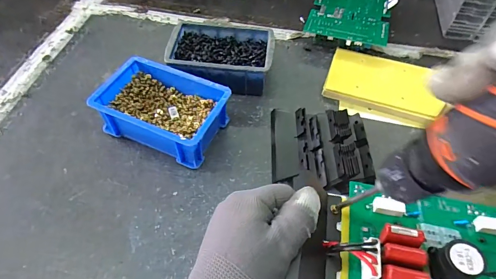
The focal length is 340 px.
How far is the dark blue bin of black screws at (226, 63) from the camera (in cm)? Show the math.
Edge pixels: (164, 52), (272, 61)
Physical span ≈ 16.0 cm
Span in the image = √((272 − 164)² + (61 − 52)²) = 108 px
Depth = focal length × physical span ÷ span in the image = 340 × 16.0 ÷ 108 = 50.4 cm
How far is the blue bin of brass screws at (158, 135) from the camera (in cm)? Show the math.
Edge pixels: (103, 83), (217, 131)
Physical span ≈ 15.7 cm
Span in the image = √((217 − 103)² + (131 − 83)²) = 124 px
Depth = focal length × physical span ÷ span in the image = 340 × 15.7 ÷ 124 = 43.0 cm
